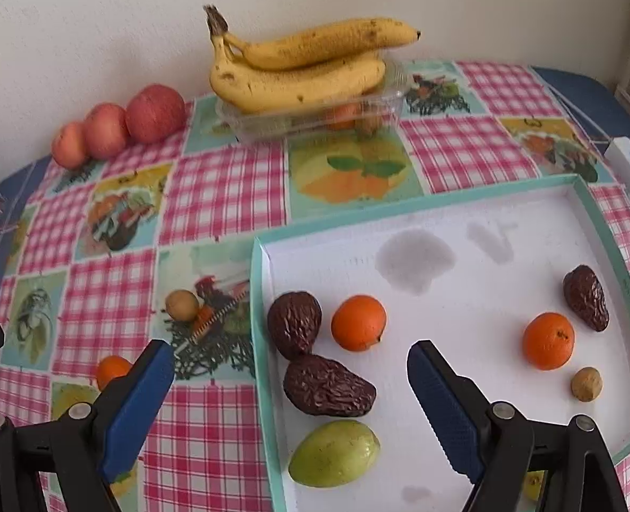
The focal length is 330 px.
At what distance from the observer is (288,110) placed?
0.849ft

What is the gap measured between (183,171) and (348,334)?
245 millimetres

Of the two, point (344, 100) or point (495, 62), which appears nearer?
point (344, 100)

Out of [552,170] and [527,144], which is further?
[527,144]

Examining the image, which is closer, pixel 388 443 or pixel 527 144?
pixel 388 443

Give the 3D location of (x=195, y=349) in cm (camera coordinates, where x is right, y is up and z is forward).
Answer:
(-8.9, -7.1, 22.6)

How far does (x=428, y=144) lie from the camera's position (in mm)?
289

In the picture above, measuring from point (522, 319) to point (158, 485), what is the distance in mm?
290

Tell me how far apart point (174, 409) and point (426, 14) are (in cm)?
50.5

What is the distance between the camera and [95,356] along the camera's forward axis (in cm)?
23.0

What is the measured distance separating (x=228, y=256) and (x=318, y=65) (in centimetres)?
20.8

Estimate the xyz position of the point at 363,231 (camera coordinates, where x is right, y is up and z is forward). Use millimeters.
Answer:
(36, 18, 241)

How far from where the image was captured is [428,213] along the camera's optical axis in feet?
0.769

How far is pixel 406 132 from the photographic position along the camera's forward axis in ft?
0.996

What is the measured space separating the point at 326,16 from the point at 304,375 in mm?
390

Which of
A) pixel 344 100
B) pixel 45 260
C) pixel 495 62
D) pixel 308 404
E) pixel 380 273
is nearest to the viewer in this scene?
pixel 308 404

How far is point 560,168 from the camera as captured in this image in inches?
9.84

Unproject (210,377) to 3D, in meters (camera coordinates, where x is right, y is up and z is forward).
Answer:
(-0.074, -0.088, 0.214)

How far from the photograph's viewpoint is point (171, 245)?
0.886 ft

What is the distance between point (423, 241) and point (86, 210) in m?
0.360

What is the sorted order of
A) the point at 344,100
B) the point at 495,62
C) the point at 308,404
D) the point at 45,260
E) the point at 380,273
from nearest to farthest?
the point at 308,404, the point at 380,273, the point at 344,100, the point at 45,260, the point at 495,62

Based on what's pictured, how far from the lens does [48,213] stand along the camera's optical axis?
1.071 ft

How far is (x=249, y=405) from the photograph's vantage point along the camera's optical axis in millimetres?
201
